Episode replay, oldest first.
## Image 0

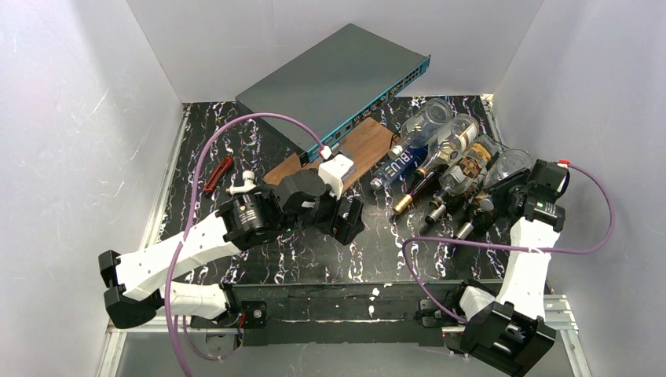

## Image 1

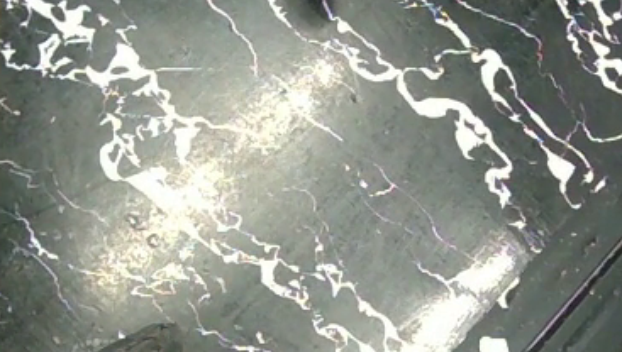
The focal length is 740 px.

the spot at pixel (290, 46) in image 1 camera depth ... 17.1 inches
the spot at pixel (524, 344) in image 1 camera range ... 16.4 inches
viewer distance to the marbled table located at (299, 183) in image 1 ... 16.4 inches
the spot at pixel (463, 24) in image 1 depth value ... 17.7 inches
